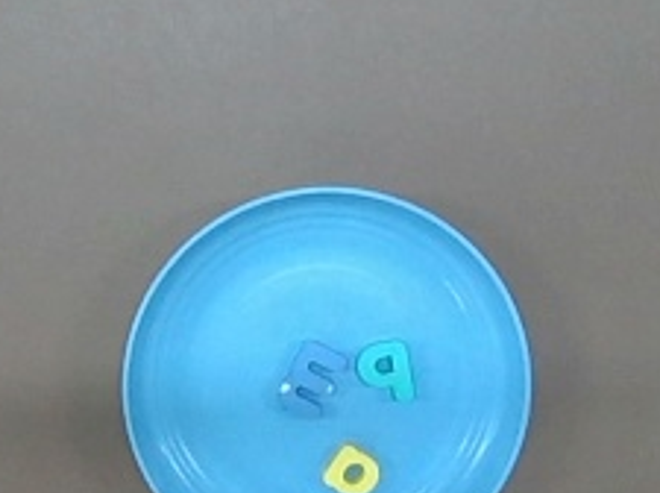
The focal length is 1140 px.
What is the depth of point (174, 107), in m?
0.559
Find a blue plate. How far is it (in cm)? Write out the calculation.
Location: (330, 350)
Opposite edges: (124, 385), (529, 385)
Apparent span = 529 − 124 = 405 px
True span ≈ 19.6 cm
Depth = focal length × true span / apparent span = 1140 × 19.6 / 405 = 55.2 cm
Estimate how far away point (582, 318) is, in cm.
56.5
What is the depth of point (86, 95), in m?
0.560
